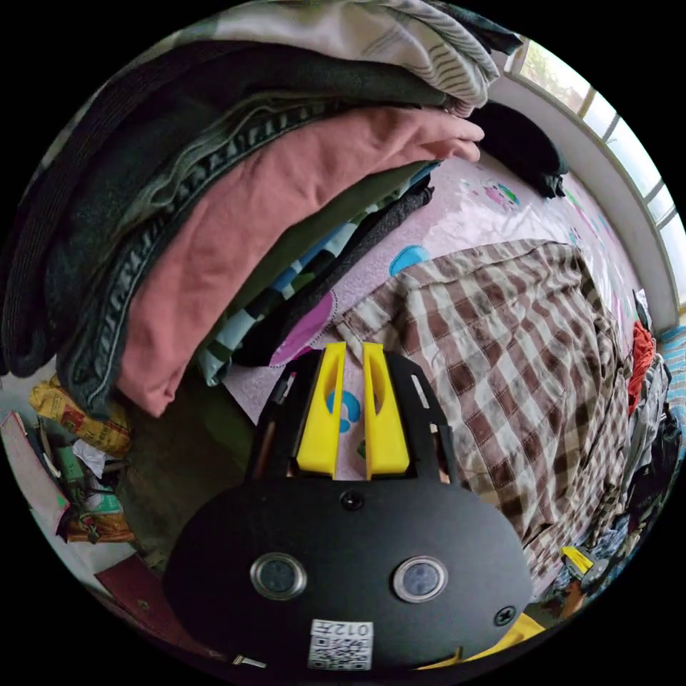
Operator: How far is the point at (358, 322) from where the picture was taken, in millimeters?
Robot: 245 mm, roughly.
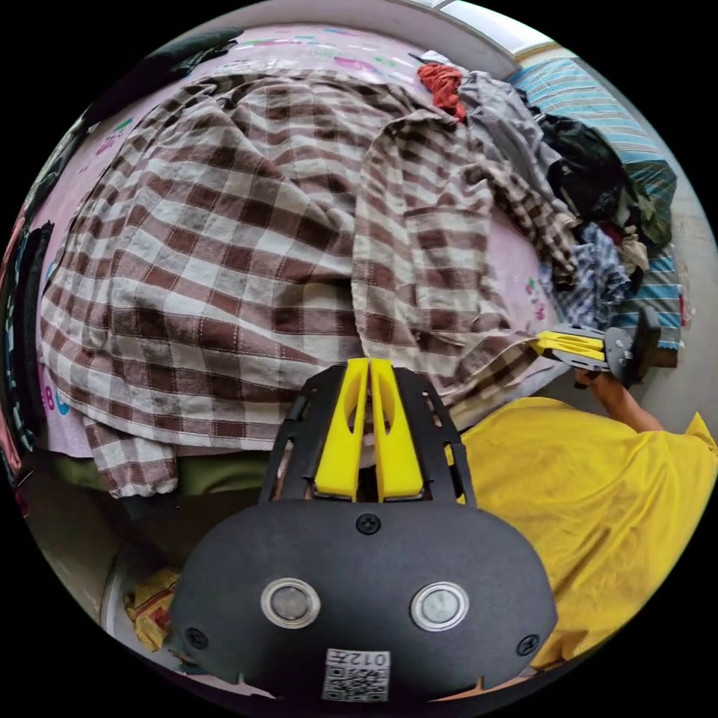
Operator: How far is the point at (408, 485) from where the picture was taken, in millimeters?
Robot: 62 mm, roughly.
